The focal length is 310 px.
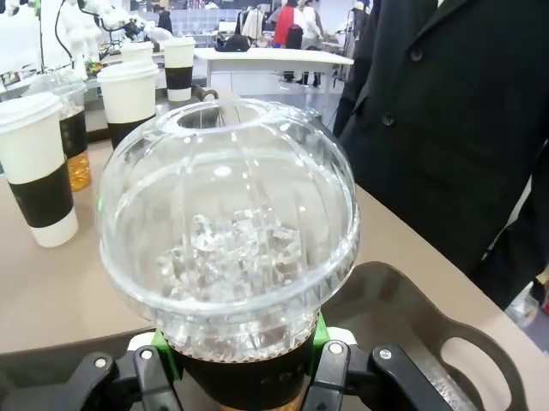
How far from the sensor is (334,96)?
4.69 metres

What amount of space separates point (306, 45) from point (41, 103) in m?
5.54

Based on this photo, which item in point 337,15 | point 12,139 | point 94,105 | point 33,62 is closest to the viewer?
point 12,139

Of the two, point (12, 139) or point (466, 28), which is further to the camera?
point (466, 28)

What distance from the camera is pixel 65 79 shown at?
0.32 meters

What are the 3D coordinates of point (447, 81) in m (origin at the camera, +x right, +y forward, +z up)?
(0.227, 0.340, 0.175)

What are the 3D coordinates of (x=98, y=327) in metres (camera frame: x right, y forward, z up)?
(-0.152, 0.226, -0.098)

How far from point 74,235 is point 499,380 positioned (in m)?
0.47

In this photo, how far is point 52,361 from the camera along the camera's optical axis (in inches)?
6.72

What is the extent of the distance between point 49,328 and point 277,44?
20.039 feet

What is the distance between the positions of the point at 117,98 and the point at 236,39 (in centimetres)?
184.1

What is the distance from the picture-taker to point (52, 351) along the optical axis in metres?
0.17

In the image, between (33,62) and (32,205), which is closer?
(32,205)

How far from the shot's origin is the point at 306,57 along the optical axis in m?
2.01

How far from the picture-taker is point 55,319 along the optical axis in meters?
0.22

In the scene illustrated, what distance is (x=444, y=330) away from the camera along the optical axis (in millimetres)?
224

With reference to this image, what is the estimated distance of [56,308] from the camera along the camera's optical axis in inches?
9.12

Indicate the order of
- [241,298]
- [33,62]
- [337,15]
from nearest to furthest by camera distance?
[241,298] → [33,62] → [337,15]

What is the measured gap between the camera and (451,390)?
0.632 ft

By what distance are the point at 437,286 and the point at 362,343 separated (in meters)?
0.12

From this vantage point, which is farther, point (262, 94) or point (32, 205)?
point (262, 94)

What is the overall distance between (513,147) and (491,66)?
0.353 feet

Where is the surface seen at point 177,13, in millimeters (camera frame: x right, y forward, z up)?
(-1930, 5074, 4004)
